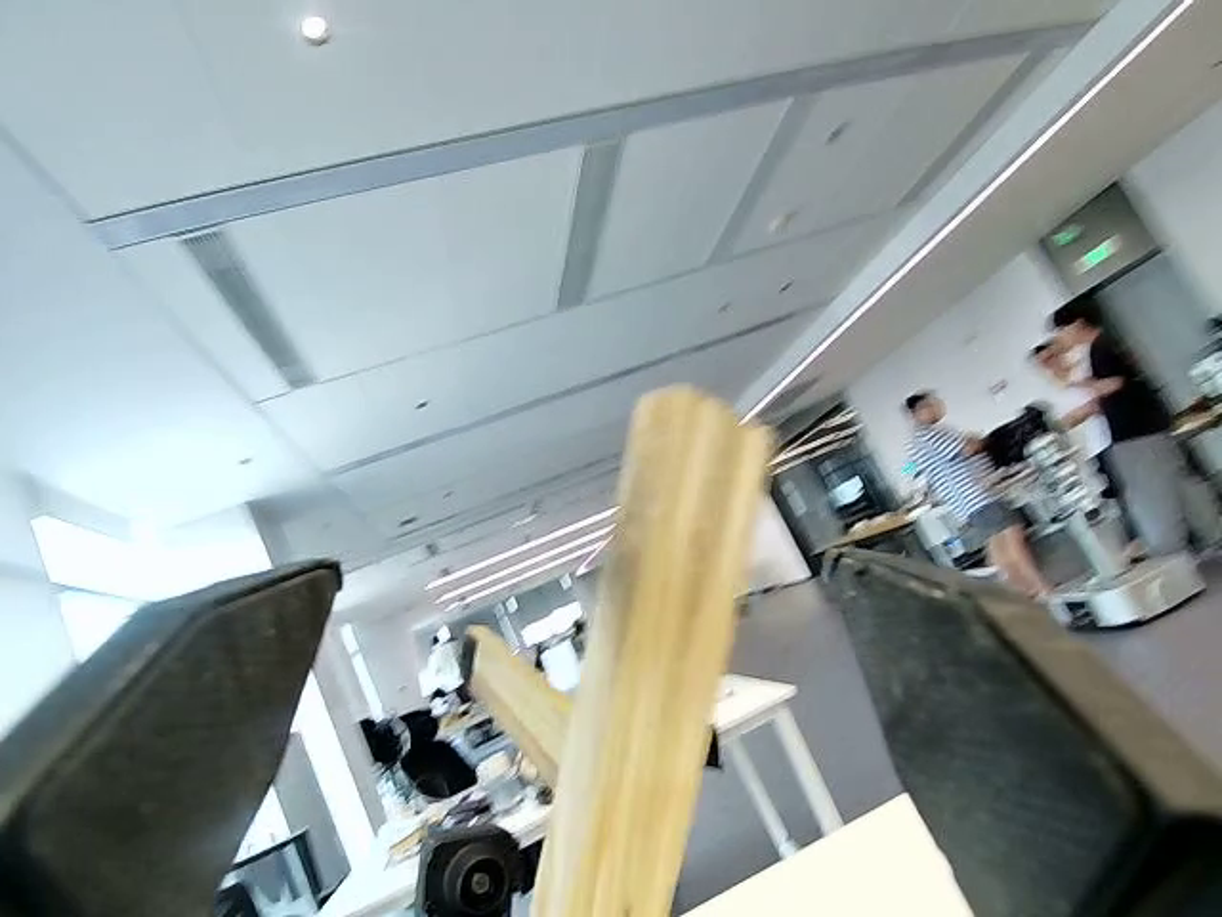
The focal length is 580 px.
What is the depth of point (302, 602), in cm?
8.5
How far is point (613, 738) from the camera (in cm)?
8.4
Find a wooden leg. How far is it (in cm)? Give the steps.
Position in the image: (650, 650)
Edges: (589, 645), (723, 674)
Size in pixels = √((723 - 589)² + (674 - 645)²) = 137 px
Actual size ≈ 2.1 cm
Distance = focal length × actual size / size in pixels = 580 × 2.1 / 137 = 8.9 cm
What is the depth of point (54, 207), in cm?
138.5
